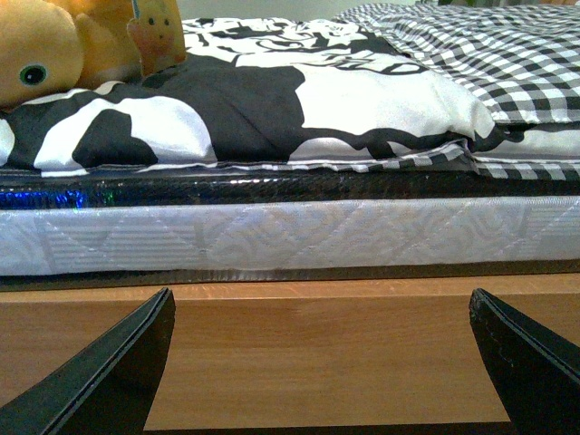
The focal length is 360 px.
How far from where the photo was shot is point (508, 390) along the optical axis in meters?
0.08

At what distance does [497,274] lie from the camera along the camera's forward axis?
0.28 meters

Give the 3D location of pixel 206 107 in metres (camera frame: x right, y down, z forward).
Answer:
(-0.057, -0.078, 0.245)

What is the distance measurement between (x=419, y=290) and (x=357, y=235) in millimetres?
64

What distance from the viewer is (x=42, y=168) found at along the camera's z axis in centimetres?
22.9

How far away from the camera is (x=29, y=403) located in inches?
2.38

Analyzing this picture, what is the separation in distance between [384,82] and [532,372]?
234 millimetres

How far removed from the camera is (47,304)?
0.837 feet

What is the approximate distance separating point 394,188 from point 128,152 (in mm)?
178

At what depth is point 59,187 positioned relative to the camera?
0.23 m

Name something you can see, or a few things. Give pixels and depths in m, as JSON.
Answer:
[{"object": "plush animal", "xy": [46, 53], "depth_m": 0.253}, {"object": "tag", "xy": [157, 36], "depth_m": 0.313}]

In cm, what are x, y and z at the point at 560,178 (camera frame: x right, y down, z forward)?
(18.9, -3.0, 25.0)

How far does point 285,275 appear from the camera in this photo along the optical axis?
276 mm

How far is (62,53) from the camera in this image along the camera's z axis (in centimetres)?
25.9

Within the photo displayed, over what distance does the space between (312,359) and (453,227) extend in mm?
150
